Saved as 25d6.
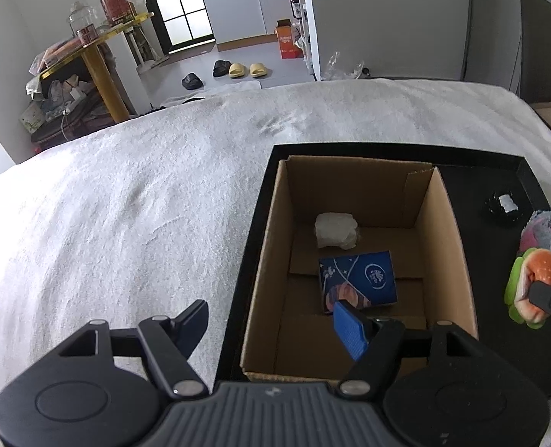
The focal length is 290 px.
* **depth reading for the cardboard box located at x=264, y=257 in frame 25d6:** 0.189 m
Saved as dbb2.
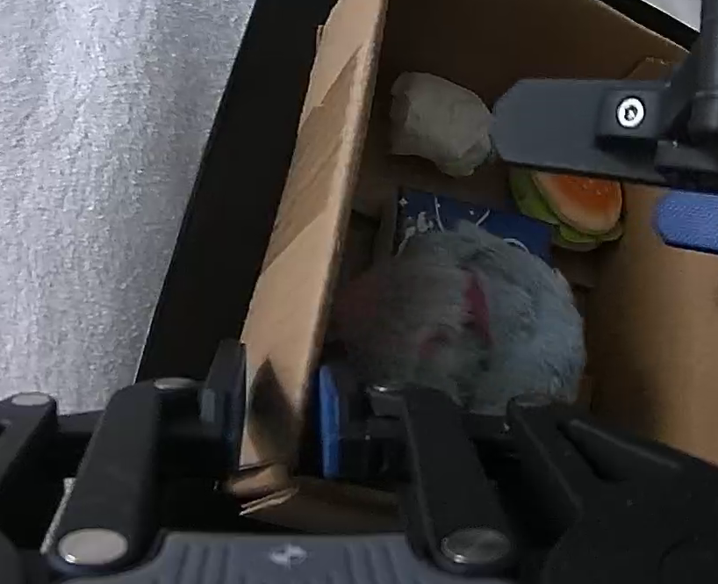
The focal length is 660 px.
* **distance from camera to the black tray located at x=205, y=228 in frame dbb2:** 0.218 m
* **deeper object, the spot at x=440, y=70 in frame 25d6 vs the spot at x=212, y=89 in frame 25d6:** The spot at x=212, y=89 in frame 25d6
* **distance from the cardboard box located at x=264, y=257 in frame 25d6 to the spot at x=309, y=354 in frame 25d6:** 0.098 m
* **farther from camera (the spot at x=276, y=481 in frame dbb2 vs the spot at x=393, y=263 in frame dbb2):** The spot at x=393, y=263 in frame dbb2
